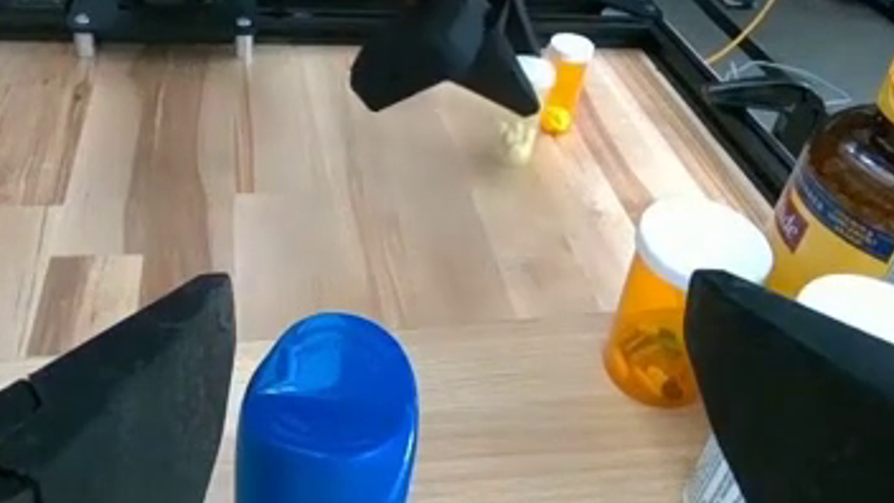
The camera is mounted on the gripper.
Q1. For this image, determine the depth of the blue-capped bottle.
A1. 18.2 centimeters.

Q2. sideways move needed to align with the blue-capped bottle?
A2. 2.5 centimeters left.

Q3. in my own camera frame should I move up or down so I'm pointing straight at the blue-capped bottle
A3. Down.

